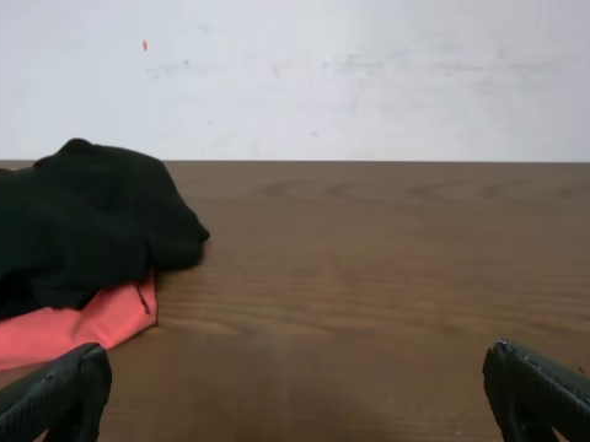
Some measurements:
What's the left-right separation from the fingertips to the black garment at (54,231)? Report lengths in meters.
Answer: It comes to 0.18 m left.
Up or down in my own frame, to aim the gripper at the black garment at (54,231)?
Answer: Move down.
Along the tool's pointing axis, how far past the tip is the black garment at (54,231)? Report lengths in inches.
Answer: 7 in forward.
